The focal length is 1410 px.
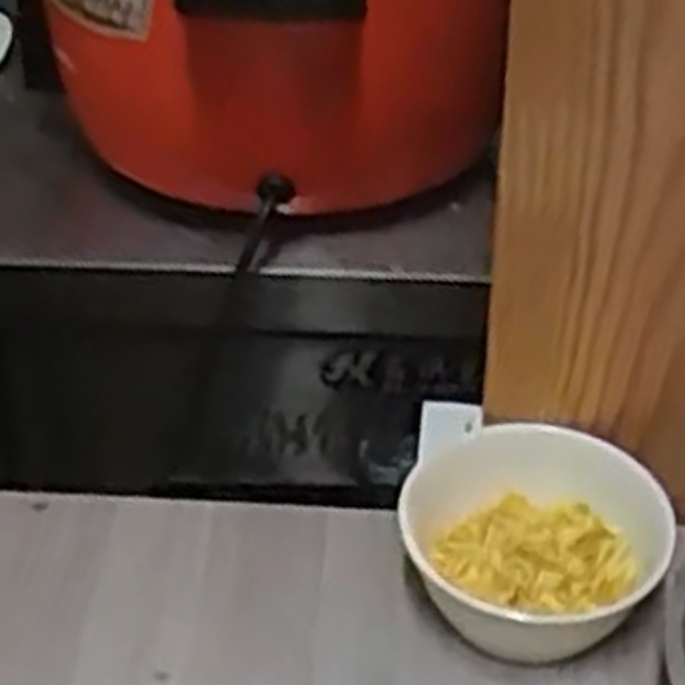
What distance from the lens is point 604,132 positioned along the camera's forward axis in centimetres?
58.7

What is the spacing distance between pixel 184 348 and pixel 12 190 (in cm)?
14.8

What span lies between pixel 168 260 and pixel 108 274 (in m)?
0.038

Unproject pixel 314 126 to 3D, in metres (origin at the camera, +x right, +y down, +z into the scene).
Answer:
(-0.016, -0.125, 0.808)

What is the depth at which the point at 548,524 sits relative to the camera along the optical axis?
67.8 cm

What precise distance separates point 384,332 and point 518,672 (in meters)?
0.282

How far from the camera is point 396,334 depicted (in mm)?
866

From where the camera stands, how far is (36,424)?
0.910m

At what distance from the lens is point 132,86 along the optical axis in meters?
0.813

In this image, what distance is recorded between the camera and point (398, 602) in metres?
0.669

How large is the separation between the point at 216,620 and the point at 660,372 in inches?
9.67

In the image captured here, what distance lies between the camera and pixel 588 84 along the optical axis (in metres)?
0.576

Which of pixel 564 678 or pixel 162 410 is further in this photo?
pixel 162 410

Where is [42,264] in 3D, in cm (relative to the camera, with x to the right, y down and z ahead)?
(-18.0, -4.7, 85.5)

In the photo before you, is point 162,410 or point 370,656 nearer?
point 370,656

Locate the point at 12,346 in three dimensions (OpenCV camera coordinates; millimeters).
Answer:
(-205, 2, 887)

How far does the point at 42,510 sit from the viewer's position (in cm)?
71.9

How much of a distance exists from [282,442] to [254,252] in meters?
0.133

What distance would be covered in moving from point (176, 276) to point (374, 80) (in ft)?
0.576

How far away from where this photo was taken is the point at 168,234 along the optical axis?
2.824ft
